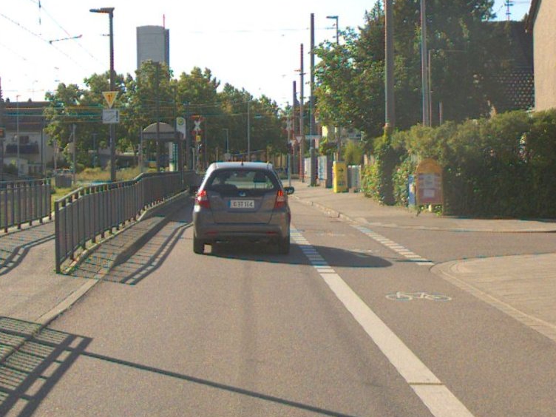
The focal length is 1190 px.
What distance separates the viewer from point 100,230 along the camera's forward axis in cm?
2130

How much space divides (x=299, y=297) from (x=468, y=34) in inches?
1338

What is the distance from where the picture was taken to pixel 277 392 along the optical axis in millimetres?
8171

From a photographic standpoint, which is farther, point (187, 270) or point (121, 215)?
point (121, 215)

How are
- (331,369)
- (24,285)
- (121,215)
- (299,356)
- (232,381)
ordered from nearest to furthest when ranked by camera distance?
(232,381) → (331,369) → (299,356) → (24,285) → (121,215)

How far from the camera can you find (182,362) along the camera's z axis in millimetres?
9380

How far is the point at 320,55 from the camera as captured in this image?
49.7 metres

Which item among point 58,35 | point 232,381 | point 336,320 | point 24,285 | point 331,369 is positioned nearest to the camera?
point 232,381

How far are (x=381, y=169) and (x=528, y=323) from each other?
28.3 m

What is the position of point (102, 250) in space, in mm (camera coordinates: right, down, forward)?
(-2834, 640, 19266)

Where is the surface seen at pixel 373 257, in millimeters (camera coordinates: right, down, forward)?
(1569, 774, 19797)

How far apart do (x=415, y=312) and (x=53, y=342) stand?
416 centimetres

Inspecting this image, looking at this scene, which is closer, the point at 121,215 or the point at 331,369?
the point at 331,369

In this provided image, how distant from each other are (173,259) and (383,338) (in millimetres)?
8643

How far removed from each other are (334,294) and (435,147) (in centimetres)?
1917

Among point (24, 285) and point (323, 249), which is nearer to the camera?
point (24, 285)

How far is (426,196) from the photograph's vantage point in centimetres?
3247

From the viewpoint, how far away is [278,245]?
2001 centimetres

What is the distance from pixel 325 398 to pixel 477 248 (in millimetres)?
14399

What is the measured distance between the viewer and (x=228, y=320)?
1183 cm

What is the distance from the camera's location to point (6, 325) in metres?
11.1

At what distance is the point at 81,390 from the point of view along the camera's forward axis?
319 inches

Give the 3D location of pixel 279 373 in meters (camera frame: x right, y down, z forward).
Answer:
(0.00, 1.17, 9.01)
